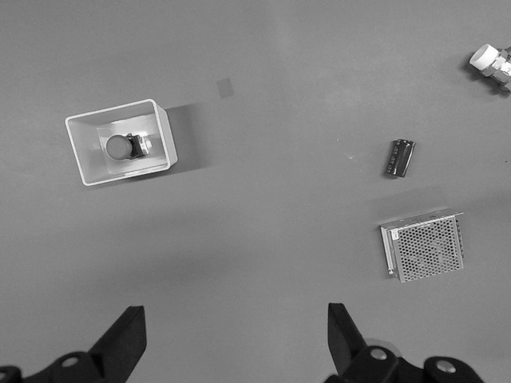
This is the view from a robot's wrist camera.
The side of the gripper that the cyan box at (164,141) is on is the left.
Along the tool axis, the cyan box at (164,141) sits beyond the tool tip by 323 mm.
